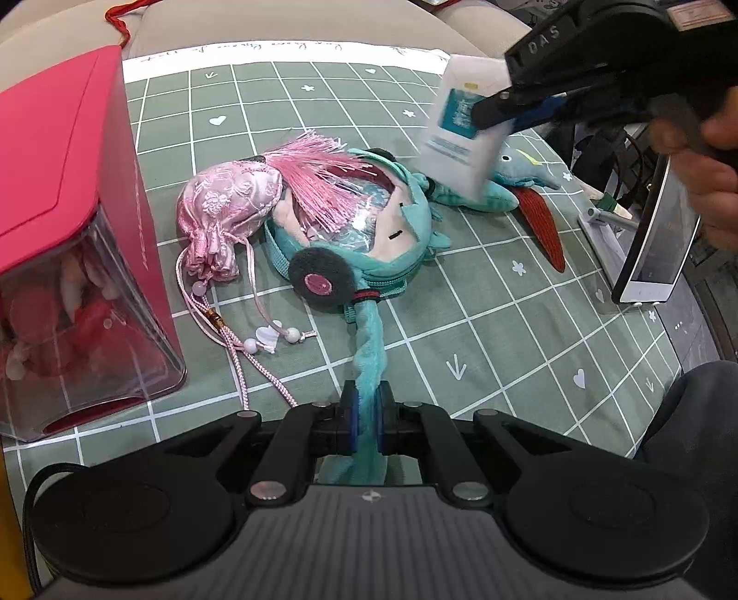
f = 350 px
Does the spot at pixel (576, 117) appear deeper in the image than the green mat located at (508, 323)? True or false?
false
Estimate the camera's range to the white tissue pack located at (464, 134). Reply in plain English.
Somewhere near 186 millimeters.
How far away does the spot at pixel (550, 212) sit from the point where this was shot? Reply in plain English.
Somewhere near 271 millimeters.
what is distance of the spot at pixel (643, 345) to the camera
Reply in plain English.
I'd say 258 millimeters.
